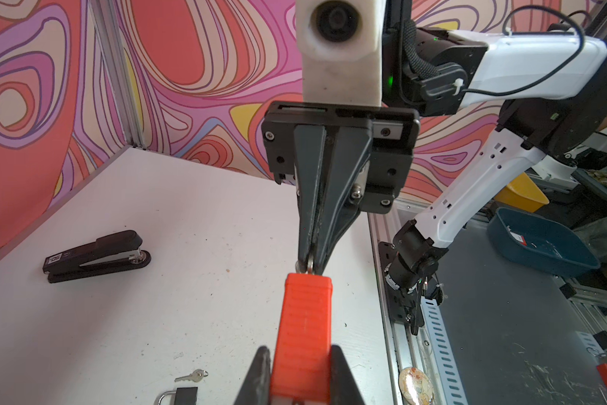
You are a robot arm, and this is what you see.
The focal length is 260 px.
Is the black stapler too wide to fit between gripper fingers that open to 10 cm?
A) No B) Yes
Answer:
A)
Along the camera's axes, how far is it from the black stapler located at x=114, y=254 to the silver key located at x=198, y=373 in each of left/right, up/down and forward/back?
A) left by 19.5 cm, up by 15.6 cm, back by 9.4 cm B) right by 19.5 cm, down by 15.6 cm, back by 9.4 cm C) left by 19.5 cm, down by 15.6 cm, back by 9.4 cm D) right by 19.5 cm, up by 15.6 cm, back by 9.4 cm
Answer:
B)
